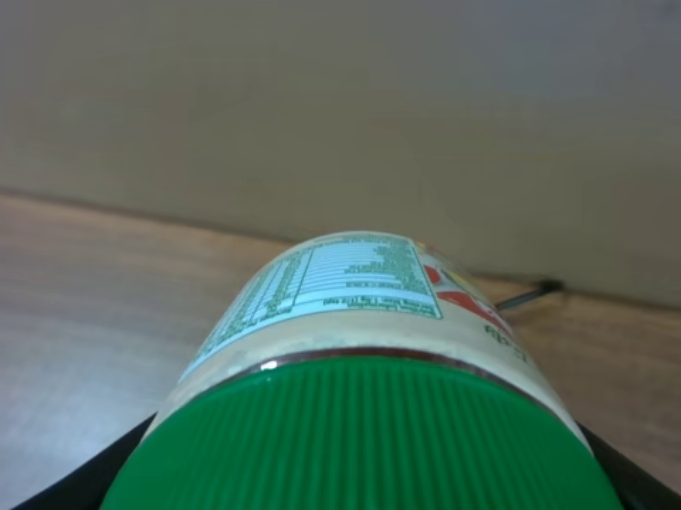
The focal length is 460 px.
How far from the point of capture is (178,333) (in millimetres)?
330

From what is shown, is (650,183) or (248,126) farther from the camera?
(248,126)

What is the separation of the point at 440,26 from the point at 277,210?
180mm

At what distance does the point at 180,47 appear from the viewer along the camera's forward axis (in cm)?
23.7

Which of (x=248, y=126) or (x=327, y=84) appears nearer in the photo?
(x=327, y=84)

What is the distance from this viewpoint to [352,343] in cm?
6.1

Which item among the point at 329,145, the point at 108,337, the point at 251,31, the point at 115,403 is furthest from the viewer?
the point at 108,337

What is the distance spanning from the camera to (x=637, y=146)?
21.5 cm

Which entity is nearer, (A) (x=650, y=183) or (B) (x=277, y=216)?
(A) (x=650, y=183)

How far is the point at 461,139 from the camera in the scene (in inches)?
9.46

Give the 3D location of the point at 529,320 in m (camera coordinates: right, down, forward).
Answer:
(0.135, 0.047, 0.320)

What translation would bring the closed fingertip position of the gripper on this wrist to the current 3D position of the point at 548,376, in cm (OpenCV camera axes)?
(13.3, 4.6, 20.2)

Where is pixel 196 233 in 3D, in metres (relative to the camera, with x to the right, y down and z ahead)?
(-0.116, -0.018, 0.378)

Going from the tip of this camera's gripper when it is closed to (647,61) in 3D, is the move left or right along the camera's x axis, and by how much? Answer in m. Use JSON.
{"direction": "right", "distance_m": 0.122}

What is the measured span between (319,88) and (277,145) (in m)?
0.054

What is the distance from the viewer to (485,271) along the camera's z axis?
1.097 feet

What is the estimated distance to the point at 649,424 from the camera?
277 mm

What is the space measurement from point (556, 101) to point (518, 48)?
3.3 centimetres

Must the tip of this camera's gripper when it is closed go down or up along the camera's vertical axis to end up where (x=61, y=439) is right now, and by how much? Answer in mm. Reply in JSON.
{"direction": "down", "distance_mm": 80}

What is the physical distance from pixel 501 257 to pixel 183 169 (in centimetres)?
22.8

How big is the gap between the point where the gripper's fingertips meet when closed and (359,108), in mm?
184

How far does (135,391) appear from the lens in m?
0.307

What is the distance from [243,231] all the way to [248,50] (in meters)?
0.169

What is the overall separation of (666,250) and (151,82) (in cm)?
31.9

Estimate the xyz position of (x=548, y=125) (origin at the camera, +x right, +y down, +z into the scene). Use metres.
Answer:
(0.102, -0.063, 0.219)

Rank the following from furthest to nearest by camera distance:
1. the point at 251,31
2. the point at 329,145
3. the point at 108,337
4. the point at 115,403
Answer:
1. the point at 108,337
2. the point at 115,403
3. the point at 329,145
4. the point at 251,31

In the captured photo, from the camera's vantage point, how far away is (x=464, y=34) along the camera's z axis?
193 mm
